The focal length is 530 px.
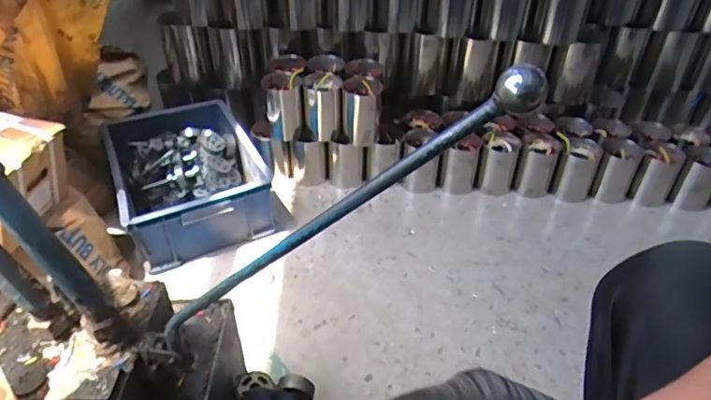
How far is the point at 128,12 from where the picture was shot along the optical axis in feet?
6.73

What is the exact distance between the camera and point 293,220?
47.39 inches

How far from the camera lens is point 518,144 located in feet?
3.95

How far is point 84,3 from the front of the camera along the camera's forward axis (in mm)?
922

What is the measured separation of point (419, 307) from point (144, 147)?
661mm

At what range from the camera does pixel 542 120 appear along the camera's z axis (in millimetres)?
1278

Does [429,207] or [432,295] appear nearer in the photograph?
[432,295]

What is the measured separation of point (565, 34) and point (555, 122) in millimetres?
202

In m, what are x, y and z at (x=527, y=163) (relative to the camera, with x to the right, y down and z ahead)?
(0.390, -0.084, 1.212)

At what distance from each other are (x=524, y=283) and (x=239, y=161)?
2.245 ft

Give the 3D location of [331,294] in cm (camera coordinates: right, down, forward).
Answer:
(-4.7, 18.6, 104.7)

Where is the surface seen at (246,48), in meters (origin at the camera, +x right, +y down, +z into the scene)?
(-0.264, -0.368, 1.289)

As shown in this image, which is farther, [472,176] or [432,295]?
[472,176]

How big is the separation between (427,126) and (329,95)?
0.26 m

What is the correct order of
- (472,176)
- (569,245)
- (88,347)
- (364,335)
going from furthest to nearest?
(472,176) → (569,245) → (364,335) → (88,347)

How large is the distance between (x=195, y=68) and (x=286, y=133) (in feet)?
1.03

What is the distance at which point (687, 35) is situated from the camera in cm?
120.3

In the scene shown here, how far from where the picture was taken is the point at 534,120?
127.6cm

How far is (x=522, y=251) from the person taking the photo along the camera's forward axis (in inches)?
43.99

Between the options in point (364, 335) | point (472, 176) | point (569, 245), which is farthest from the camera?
point (472, 176)

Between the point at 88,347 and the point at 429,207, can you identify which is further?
the point at 429,207

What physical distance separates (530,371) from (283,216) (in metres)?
0.61

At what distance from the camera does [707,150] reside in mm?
1192
